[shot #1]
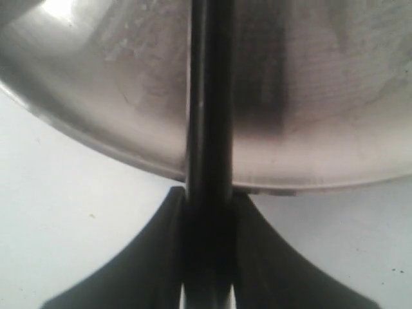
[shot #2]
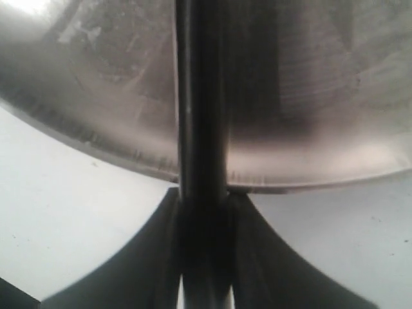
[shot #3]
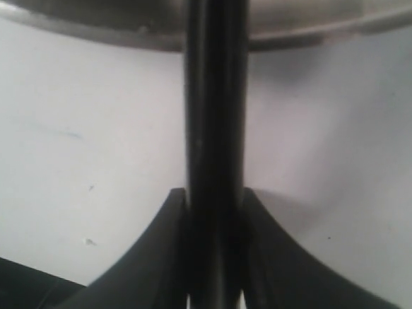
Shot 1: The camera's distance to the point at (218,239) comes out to one hundred millimetres.
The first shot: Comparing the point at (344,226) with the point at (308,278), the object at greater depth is the point at (344,226).
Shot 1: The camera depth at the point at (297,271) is sixty-eight millimetres.
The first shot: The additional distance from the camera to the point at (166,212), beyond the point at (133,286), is thirty-three millimetres.
